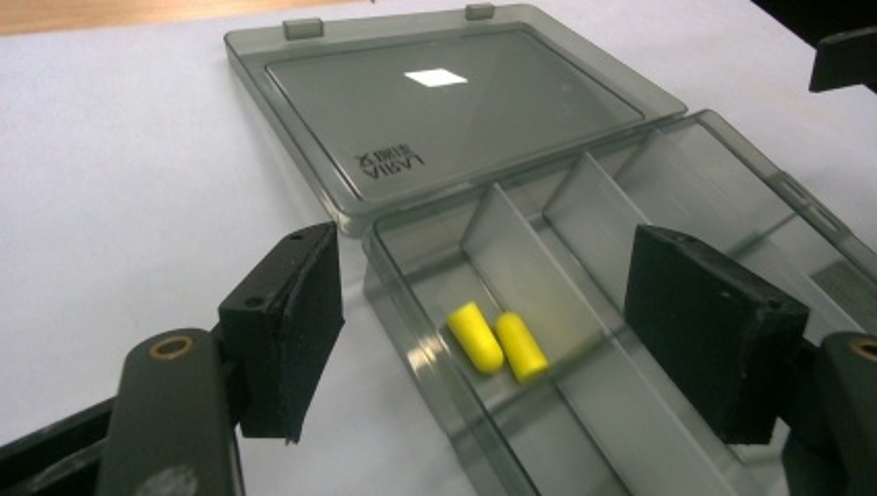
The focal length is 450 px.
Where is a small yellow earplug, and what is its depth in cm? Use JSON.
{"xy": [466, 323], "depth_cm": 15.7}
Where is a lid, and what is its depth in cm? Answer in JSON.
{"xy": [420, 102], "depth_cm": 23.7}
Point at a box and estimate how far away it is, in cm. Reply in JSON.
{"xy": [491, 149], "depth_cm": 23.0}
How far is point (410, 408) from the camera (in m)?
0.15
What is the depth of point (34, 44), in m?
0.19
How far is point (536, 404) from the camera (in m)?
0.16
